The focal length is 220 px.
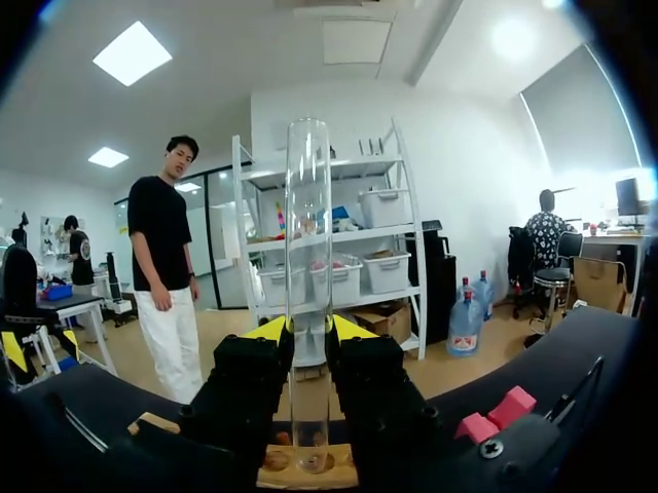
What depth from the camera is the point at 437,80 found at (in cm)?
163.5

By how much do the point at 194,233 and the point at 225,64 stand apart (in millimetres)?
2704

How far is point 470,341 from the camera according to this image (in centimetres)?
110.8

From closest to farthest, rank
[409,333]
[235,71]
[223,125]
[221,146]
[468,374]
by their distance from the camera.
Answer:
[468,374]
[409,333]
[235,71]
[223,125]
[221,146]

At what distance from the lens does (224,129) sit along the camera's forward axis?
2.54 meters

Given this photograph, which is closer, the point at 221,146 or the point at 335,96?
the point at 335,96

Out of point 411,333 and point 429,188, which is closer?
point 411,333

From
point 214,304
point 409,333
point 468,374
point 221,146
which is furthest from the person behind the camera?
point 214,304

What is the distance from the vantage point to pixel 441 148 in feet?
5.61

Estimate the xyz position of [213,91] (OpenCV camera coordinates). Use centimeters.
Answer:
(-109.5, -157.4, 171.9)

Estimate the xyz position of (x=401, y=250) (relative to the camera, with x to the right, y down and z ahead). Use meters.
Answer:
(0.723, 0.088, 1.757)

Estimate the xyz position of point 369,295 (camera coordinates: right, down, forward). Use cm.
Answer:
(33.2, 34.8, 130.4)

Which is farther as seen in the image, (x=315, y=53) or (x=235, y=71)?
(x=235, y=71)

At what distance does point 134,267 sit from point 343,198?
1603mm

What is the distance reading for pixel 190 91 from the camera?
1.61m

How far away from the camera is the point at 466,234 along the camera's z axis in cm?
171.2

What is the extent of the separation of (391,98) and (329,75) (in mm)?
657

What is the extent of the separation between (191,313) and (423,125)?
8.048 feet

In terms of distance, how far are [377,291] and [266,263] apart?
951 mm

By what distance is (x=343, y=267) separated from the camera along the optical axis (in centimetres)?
118.9

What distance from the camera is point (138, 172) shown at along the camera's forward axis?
116.25 inches

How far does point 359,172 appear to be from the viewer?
1.62m

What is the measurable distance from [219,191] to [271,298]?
97.74 inches
